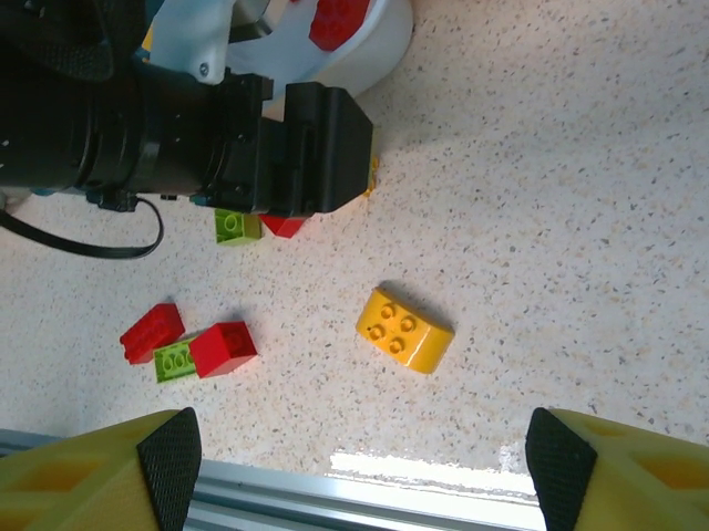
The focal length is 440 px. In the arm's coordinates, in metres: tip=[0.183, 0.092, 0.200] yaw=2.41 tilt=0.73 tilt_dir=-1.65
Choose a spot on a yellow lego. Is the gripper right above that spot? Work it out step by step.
Yellow lego: pixel (390, 323)
Where the gripper would land: (514, 355)
Offset right in the image ≈ -0.073 m
Offset up in the image ≈ 0.019 m
Image right, in the arm's axes = (cos(yaw), sin(yaw)) = (cos(2.41), sin(2.41)) = (-0.744, 0.668)
Image up, in the arm's axes = (-sin(yaw), cos(yaw)) = (-0.668, -0.744)
Move = offset right × image right + offset up × image up = -0.073 × (-0.744, 0.668) + 0.019 × (-0.668, -0.744) = (0.042, -0.063) m
Target = tip + move = (0.183, 0.092) + (0.042, -0.063) = (0.225, 0.029) m
Length of the move = √(0.042² + (-0.063)²) = 0.076 m
Lined up (within 0.02 m)? 0.076 ≥ 0.02, so no
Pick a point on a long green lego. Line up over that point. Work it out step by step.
Long green lego: pixel (173, 358)
Where the gripper would land: (514, 355)
Offset right in the image ≈ -0.296 m
Offset up in the image ≈ -0.015 m
Image right, in the arm's axes = (cos(yaw), sin(yaw)) = (cos(2.41), sin(2.41)) = (-0.744, 0.668)
Image up, in the arm's axes = (-sin(yaw), cos(yaw)) = (-0.668, -0.744)
Move = offset right × image right + offset up × image up = -0.296 × (-0.744, 0.668) + (-0.015) × (-0.668, -0.744) = (0.230, -0.187) m
Target = tip + move = (0.183, 0.092) + (0.230, -0.187) = (0.413, -0.095) m
Length of the move = √(0.230² + (-0.187)²) = 0.296 m
Already lined up (within 0.02 m)? 0.296 ≥ 0.02, so no
